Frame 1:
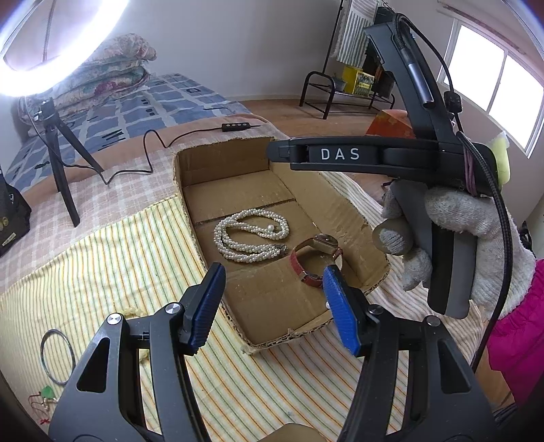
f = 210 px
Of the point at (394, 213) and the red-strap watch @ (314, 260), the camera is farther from the red-strap watch @ (314, 260).
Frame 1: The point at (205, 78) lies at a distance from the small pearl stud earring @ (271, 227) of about 156.9 cm.
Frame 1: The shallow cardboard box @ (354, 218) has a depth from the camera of 23.7 cm.
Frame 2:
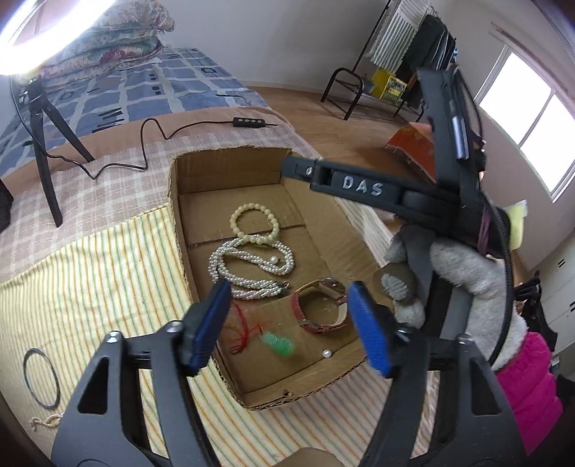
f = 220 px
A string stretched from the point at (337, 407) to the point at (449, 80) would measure 28.8 cm.
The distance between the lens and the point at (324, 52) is 146.8 cm.
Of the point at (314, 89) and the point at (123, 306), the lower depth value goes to the point at (123, 306).
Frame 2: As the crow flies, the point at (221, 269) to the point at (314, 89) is 209.6 cm.
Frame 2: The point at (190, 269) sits 19.9 cm from the camera.
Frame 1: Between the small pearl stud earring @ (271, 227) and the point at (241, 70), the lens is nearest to the small pearl stud earring @ (271, 227).
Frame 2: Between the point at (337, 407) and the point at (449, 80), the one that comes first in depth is the point at (449, 80).
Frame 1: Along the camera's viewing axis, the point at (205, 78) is 130.0 cm out.
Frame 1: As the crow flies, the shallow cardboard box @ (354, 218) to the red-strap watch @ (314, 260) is 7.0 cm.
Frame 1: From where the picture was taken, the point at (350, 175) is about 103.9 cm away.
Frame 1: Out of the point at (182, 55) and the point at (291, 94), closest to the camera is the point at (182, 55).
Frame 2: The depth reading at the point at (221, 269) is 21.5 cm.
